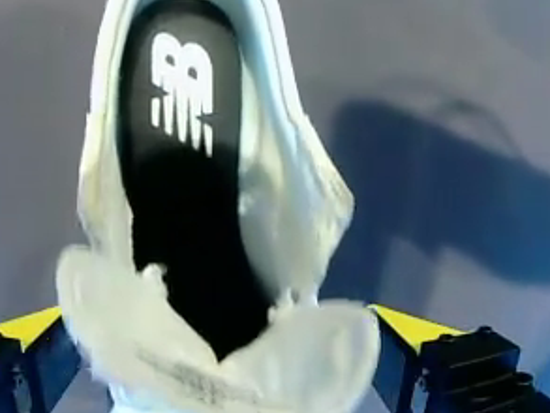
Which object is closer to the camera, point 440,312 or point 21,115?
point 21,115

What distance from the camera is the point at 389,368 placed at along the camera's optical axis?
0.096 meters

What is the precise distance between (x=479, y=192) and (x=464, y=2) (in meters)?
0.157

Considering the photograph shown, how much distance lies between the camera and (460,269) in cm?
27.6

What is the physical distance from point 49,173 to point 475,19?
1.117 feet

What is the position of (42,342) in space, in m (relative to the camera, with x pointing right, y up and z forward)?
(-0.053, -0.034, 0.078)

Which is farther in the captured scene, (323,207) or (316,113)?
(316,113)

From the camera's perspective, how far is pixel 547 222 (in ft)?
1.012

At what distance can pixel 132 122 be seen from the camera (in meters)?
0.170

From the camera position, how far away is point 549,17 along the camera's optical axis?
31.4cm

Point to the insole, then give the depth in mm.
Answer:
[175, 109], 175 mm

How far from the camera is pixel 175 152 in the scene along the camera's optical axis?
0.176m

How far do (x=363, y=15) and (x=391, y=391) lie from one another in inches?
9.28

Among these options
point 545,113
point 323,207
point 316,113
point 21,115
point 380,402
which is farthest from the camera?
point 545,113

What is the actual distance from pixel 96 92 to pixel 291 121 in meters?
0.069

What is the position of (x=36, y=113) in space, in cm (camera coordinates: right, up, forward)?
(-13.4, 5.1, 19.0)

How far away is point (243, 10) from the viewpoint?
0.142m

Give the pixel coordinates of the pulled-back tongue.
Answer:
(216, 393)

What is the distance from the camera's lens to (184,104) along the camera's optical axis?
175 millimetres
